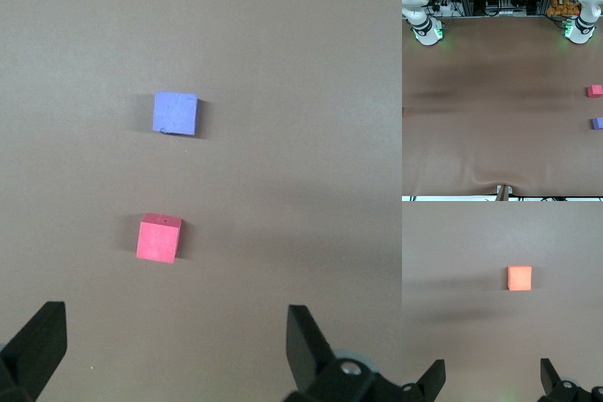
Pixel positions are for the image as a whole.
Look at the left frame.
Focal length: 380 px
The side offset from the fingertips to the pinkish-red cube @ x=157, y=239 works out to six centimetres left.
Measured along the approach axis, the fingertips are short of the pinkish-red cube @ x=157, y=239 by forty-one centimetres.
